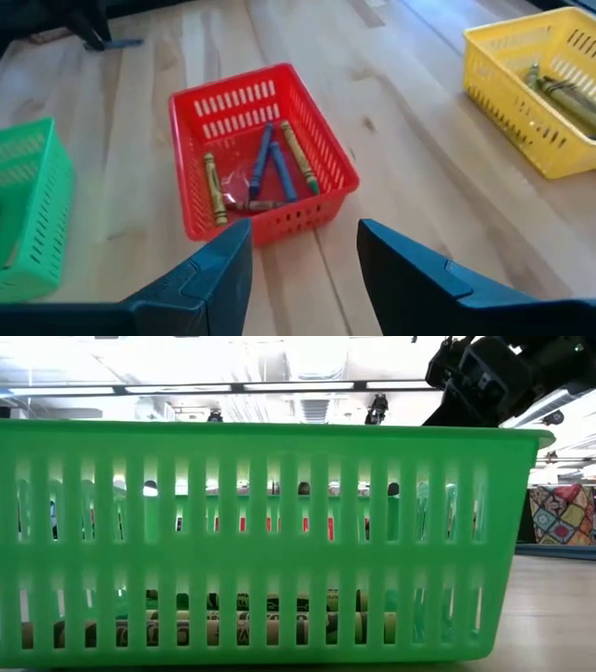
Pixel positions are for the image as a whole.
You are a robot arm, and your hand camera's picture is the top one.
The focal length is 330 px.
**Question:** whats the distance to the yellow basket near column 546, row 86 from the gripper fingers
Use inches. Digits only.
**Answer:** 12.8

